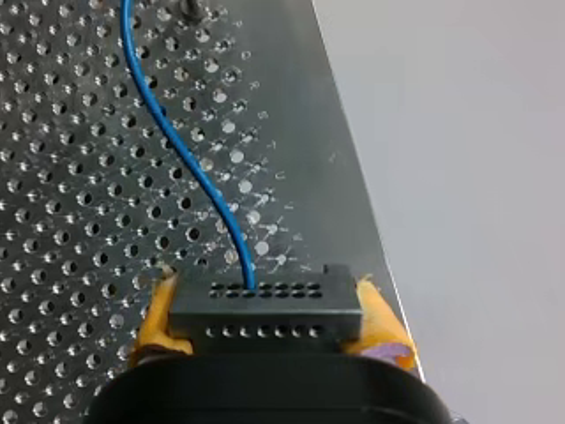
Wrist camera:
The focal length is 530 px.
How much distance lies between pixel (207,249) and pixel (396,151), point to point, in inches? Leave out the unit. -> 5.2
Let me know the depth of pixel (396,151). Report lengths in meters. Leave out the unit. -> 0.336
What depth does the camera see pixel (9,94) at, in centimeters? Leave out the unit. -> 33.3
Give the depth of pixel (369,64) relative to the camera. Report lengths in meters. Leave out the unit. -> 0.339
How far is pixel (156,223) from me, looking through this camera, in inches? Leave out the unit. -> 12.9
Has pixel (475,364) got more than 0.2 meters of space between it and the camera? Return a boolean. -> true
